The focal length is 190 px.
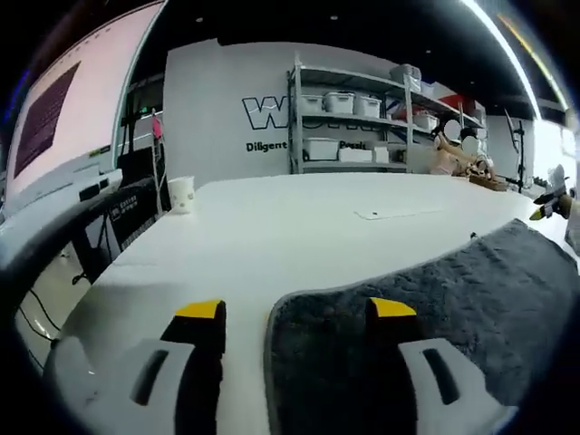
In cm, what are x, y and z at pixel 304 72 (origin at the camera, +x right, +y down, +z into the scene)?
(12.3, -165.5, 173.2)

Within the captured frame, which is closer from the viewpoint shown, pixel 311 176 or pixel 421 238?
pixel 421 238

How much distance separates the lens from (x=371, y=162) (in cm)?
226.4

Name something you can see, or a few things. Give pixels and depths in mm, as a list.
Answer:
- paper cup [182,193]: 398 mm
- dark grey towel [436,308]: 122 mm
- white table [298,217]: 358 mm

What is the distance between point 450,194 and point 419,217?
39.0 cm

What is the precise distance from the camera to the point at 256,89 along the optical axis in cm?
210.3

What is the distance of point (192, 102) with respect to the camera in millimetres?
1917

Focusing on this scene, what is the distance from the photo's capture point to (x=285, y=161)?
251.7cm

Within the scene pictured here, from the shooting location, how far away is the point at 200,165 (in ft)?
7.359

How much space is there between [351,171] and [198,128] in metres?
2.174

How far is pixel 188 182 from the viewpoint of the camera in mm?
403

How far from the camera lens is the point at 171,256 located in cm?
23.0

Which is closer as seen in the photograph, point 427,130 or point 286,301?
point 286,301

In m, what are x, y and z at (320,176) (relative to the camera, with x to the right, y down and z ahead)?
(0.119, -0.183, 0.827)

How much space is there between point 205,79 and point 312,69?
1.410 metres

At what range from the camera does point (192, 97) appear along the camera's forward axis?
1886mm

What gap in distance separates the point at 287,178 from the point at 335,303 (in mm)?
711

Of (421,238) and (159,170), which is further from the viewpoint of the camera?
(159,170)
